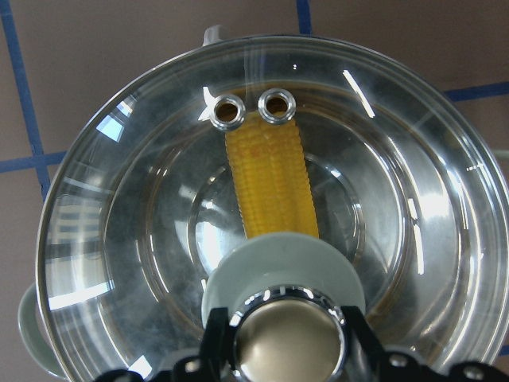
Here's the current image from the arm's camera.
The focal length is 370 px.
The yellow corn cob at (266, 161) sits 217 millimeters from the camera.
